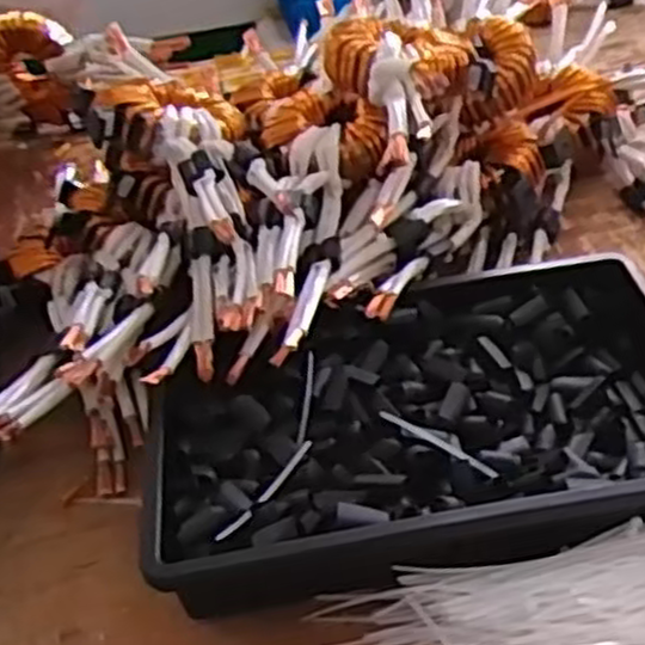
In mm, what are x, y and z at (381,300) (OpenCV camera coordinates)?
(43, -16, 655)

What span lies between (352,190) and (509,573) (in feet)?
1.19

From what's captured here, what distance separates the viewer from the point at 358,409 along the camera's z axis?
606 mm

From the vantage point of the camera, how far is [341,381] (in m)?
0.62

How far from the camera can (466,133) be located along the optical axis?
2.754ft

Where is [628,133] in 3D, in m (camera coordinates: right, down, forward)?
(0.301, -0.186, 0.882)

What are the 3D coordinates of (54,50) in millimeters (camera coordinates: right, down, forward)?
(-297, -301, 1067)

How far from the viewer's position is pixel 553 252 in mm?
814

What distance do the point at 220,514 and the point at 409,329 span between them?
21.3 centimetres

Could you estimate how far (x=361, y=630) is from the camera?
52.9 centimetres

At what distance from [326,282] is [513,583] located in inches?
10.18

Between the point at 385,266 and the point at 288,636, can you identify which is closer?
the point at 288,636

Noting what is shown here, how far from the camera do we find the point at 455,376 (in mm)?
637

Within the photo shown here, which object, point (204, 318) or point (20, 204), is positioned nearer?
point (204, 318)

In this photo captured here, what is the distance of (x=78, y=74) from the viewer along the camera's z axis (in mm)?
1072

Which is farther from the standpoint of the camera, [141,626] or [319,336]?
[319,336]

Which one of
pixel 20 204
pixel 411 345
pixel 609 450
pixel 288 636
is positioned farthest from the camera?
pixel 20 204

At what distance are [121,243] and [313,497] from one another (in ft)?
1.03

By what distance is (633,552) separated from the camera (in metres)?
0.52

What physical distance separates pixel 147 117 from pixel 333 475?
1.173 feet

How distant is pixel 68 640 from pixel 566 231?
1.820 ft

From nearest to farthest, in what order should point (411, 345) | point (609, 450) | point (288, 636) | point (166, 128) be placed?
point (288, 636)
point (609, 450)
point (411, 345)
point (166, 128)

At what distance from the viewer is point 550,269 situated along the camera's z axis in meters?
0.69
